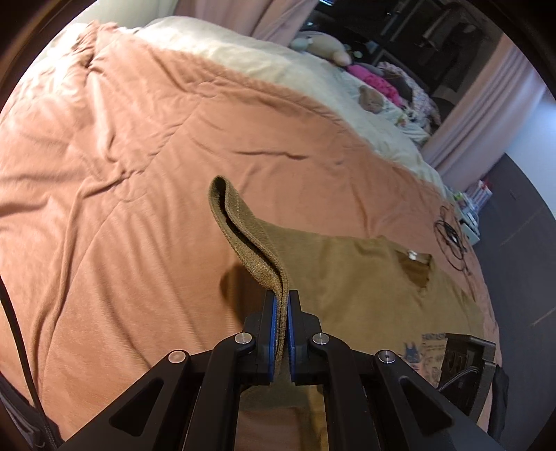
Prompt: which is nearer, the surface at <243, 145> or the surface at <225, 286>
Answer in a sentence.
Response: Looking at the surface at <243, 145> and the surface at <225, 286>, what sits nearer the lens is the surface at <225, 286>.

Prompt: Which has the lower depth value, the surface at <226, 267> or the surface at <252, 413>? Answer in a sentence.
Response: Of the surface at <226, 267> and the surface at <252, 413>, the lower depth value goes to the surface at <252, 413>.

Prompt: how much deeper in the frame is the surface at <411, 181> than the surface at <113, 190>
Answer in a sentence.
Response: The extra depth of the surface at <411, 181> over the surface at <113, 190> is 408mm.

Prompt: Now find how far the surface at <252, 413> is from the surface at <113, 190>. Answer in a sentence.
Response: Between the surface at <113, 190> and the surface at <252, 413>, the distance is 307mm.

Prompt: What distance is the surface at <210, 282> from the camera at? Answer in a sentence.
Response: The depth of the surface at <210, 282> is 215mm.

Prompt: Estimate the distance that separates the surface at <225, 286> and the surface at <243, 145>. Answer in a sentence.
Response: The 3D distance between the surface at <225, 286> and the surface at <243, 145> comes to 278mm.

